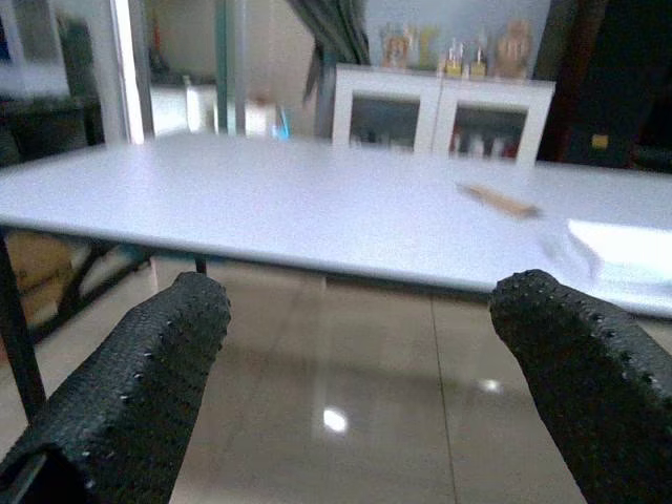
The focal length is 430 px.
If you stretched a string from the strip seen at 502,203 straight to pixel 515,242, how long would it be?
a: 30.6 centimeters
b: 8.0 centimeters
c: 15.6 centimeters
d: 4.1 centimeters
c: 15.6 centimeters
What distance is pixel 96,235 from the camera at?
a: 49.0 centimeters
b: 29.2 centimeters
a: 49.0 centimeters
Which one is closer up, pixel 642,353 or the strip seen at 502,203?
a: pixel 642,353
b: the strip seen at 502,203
a: pixel 642,353
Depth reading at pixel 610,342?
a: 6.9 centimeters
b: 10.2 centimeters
a: 6.9 centimeters
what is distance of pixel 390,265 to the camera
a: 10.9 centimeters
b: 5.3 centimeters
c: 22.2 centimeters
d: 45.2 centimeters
d: 45.2 centimeters
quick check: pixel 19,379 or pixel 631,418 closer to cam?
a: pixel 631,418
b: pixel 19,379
a: pixel 631,418
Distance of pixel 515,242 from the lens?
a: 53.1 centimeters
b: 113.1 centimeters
a: 53.1 centimeters
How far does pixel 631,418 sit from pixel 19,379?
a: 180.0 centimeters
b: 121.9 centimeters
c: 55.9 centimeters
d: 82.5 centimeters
d: 82.5 centimeters
